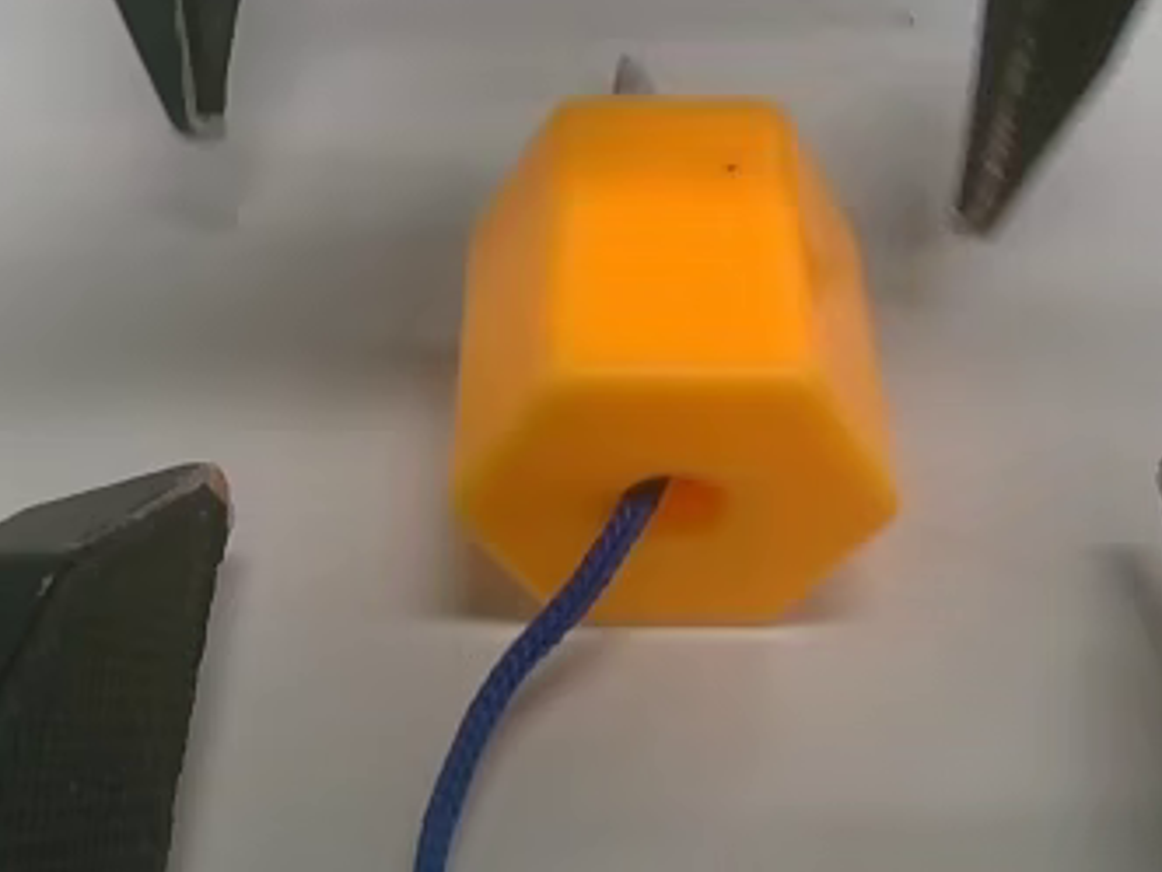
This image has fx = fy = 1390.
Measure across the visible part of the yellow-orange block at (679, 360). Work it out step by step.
Actual span: about 3.0 cm
Endpoints: (460, 360), (876, 360)
Span in the image = 876 - 460 = 416 px
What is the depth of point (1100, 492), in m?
0.114
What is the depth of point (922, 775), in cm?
9.8
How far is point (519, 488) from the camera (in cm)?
9.4
